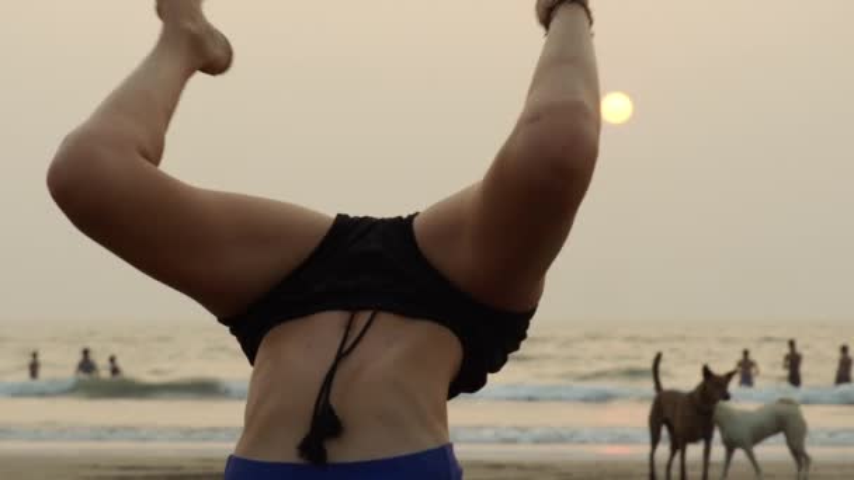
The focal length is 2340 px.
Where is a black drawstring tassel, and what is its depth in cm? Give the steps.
Location: (323, 404)
Edges: (309, 462), (354, 313)
Span in the image = √((354 − 309)² + (462 − 313)²) = 156 px
Actual span ≈ 21.0 cm
Distance = focal length × actual span ÷ span in the image = 2340 × 21.0 ÷ 156 = 315.0 cm
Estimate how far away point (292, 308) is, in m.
3.352
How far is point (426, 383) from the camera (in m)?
3.243
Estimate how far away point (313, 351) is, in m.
3.269
